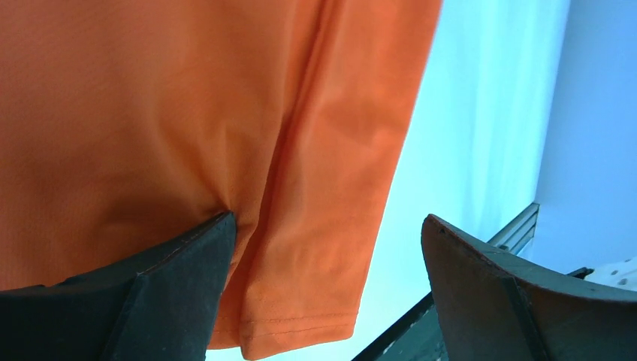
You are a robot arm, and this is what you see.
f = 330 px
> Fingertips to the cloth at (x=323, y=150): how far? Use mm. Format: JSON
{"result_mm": 42}
